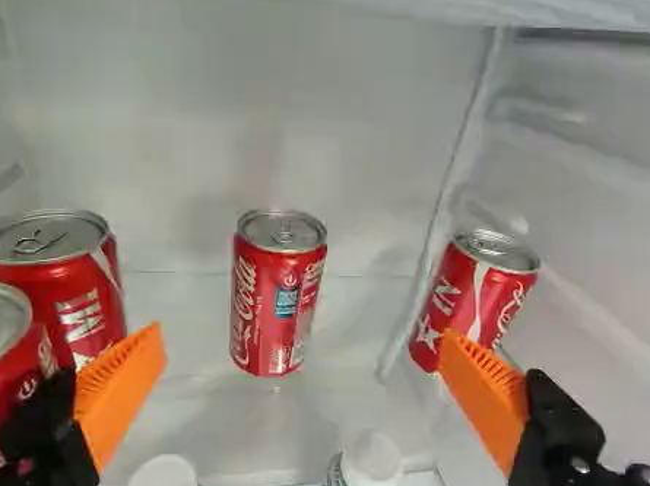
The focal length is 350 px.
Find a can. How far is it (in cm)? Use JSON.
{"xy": [281, 247], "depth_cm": 19.1}
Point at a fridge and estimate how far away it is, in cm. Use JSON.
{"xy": [406, 69], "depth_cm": 28.3}
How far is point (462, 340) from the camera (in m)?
0.163
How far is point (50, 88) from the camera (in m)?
0.252
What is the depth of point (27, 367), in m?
0.113
